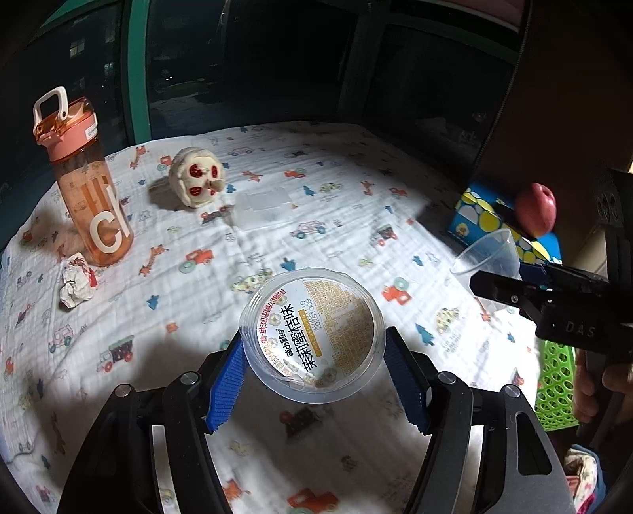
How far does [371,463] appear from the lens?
155mm

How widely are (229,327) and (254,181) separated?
10.48 inches

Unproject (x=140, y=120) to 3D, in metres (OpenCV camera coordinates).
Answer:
(-0.334, -0.282, 0.307)

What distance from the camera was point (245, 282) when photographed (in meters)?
0.259

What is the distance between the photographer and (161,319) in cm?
21.2

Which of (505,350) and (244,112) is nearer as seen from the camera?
(505,350)

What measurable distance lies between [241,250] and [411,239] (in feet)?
0.805

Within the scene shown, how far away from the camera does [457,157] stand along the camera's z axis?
527 millimetres

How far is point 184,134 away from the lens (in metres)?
0.419

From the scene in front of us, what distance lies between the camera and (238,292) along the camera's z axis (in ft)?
0.818

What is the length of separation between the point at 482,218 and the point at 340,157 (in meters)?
0.326

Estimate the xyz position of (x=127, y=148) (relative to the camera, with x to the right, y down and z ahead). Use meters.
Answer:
(-0.357, -0.228, 0.316)

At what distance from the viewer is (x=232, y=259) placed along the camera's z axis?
276mm

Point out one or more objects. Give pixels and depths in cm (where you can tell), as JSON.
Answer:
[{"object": "orange water bottle", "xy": [85, 182]}, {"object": "cream skull-like toy", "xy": [197, 182], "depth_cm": 28.7}, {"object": "tabletop", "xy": [197, 316], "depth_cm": 22.3}, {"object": "clear flat plastic tray", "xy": [262, 208]}, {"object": "sealed jelly cup", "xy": [312, 334], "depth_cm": 11.4}, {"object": "green basket", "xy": [556, 383]}]

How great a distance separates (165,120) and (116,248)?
1.039ft

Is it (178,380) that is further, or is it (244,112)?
(244,112)

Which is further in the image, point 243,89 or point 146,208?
point 243,89

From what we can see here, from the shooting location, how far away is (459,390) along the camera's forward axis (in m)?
0.064
